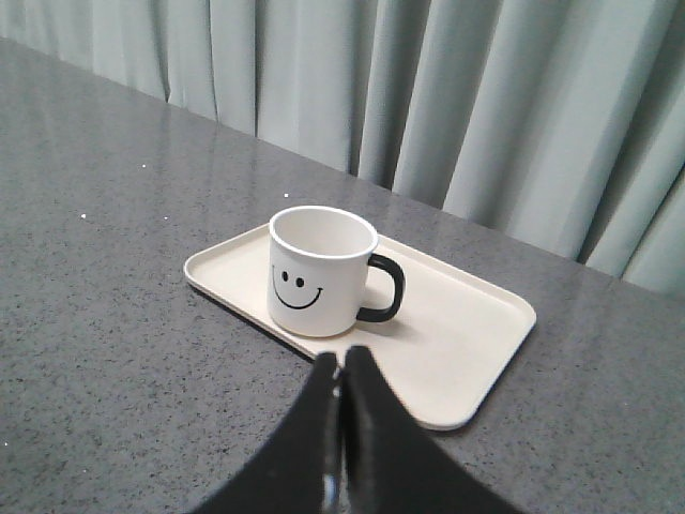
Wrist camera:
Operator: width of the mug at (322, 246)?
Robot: Approx. 11.1 cm.
